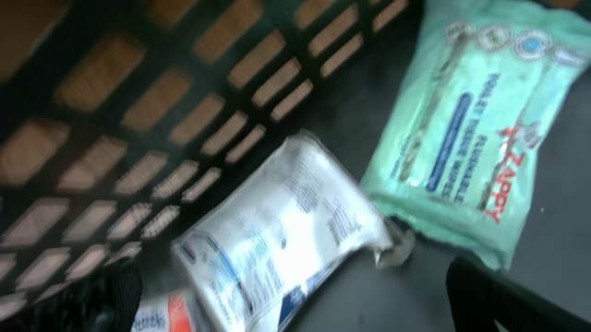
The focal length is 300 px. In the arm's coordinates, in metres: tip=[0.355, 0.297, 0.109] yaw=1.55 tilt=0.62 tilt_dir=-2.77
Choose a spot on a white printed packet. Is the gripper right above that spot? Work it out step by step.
White printed packet: pixel (287, 231)
Spot straight below the gripper: (323, 247)
Offset right in the image ≈ -0.017 m
Offset up in the image ≈ 0.008 m
Image right, in the arm's axes = (cos(yaw), sin(yaw)) = (cos(1.55), sin(1.55)) = (0.021, 1.000)
Image up, in the arm's axes = (-sin(yaw), cos(yaw)) = (-1.000, 0.021)
Move = offset right × image right + offset up × image up = -0.017 × (0.021, 1.000) + 0.008 × (-1.000, 0.021) = (-0.008, -0.017) m
New position = tip + move = (0.355, 0.297) + (-0.008, -0.017) = (0.347, 0.280) m
Distance to move = √((-0.008)² + (-0.017)²) = 0.019 m
Lined up (within 0.02 m)? 0.019 < 0.02, so yes
